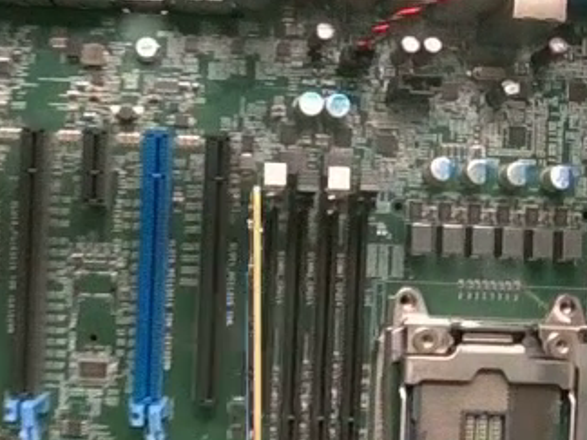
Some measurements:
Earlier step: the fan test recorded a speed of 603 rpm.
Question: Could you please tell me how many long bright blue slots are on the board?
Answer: There is one long bright blue slot on the board.

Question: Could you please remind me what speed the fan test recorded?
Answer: 603 rpm

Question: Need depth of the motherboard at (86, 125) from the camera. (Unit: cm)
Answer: 23.9

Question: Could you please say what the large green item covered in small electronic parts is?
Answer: It is a computer motherboard.

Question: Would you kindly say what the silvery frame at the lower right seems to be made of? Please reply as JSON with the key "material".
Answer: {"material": "metal"}

